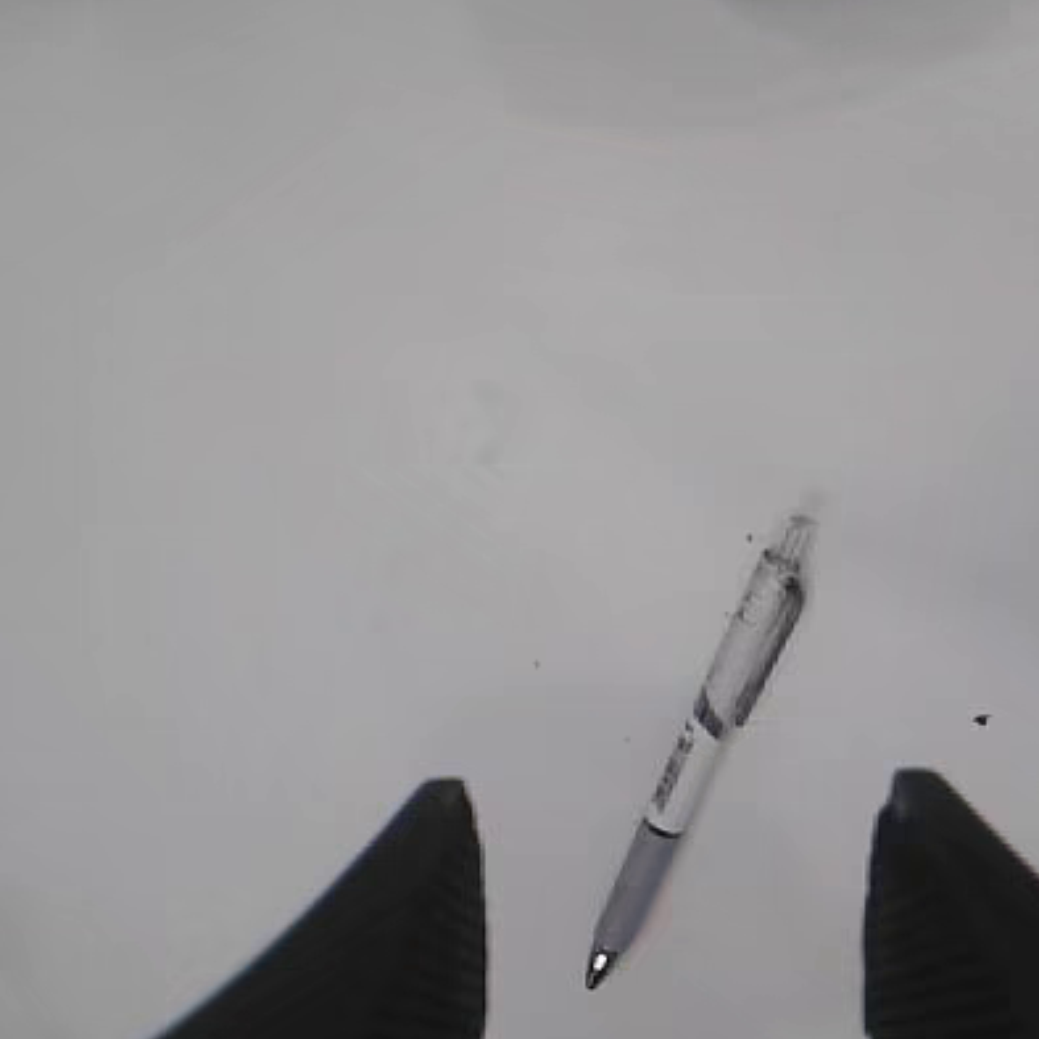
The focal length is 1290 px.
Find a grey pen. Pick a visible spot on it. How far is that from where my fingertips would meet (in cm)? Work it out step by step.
Where the fingertips would meet: at (665, 812), depth ~ 12.1 cm
Grey pen: at (773, 597), depth ~ 33.9 cm
Ahead = object depth - fingertip depth = 33.9 - 12.1 = 21.8 cm
Right of the fingertips ~ 2.6 cm
Down from the fingertips ~ -1.1 cm
Total distance = sqrt(ahead**2 + right**2 + down**2) = sqrt(21.8**2 + 2.6**2 + (-1.1)**2) = 22.0 cm
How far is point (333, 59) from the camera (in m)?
0.369
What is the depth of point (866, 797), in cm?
34.9
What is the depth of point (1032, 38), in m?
0.312
